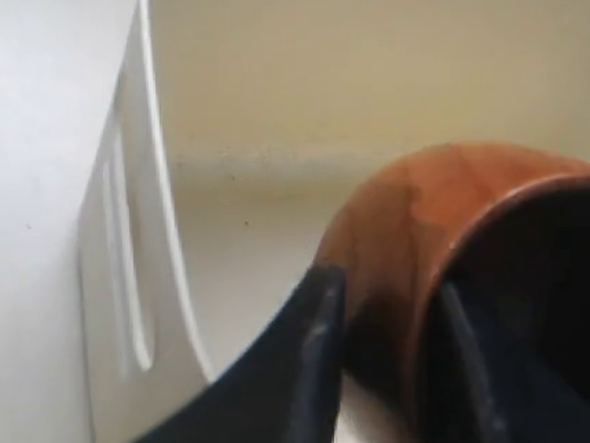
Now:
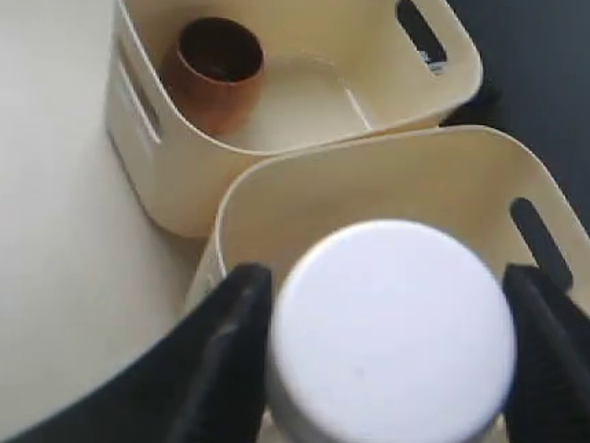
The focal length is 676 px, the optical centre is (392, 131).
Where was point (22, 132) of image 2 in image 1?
out of view
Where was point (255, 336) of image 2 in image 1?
on the gripper
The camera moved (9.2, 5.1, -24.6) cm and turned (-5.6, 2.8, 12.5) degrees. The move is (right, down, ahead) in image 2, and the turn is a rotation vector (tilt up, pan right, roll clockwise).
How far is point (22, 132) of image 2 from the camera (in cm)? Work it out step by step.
In image 1: out of view, so can't triangulate
Depth by eye ≈ 48.3 cm
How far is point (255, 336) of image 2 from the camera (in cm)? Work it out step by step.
In image 1: it moves with the camera, so can't triangulate
Depth by eye ≈ 10.4 cm
